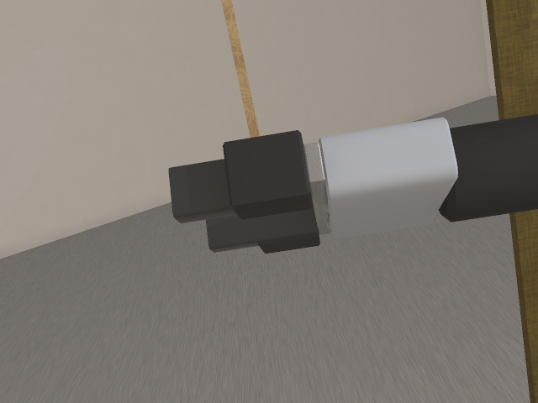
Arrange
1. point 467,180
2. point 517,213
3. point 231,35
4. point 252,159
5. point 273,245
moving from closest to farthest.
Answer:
point 252,159
point 467,180
point 273,245
point 517,213
point 231,35

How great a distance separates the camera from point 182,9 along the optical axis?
3.239 meters

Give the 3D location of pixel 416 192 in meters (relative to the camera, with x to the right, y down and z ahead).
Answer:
(0.057, -0.003, 0.260)

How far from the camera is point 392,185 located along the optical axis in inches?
9.82

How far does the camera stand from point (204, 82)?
3.346 meters

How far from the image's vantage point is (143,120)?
3207mm

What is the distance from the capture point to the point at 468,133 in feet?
0.914

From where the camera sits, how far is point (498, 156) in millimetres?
271

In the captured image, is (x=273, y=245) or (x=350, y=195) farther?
(x=273, y=245)

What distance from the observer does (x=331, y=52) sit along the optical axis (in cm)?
371.7

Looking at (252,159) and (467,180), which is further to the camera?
(467,180)

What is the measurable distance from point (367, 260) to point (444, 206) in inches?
71.26

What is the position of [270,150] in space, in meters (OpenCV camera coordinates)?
(0.000, -0.019, 0.247)

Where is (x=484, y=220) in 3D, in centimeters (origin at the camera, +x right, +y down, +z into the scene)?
(71.1, 6.2, 220.6)

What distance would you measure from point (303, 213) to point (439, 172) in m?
0.091

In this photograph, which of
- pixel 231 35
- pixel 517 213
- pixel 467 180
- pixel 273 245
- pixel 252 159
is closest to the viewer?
pixel 252 159

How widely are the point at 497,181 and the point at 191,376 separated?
141.6 cm

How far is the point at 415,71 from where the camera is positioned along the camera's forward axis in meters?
4.050

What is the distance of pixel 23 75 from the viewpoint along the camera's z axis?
290.2 centimetres

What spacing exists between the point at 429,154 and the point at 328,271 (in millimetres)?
1822

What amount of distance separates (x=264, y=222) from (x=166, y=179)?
3.025m
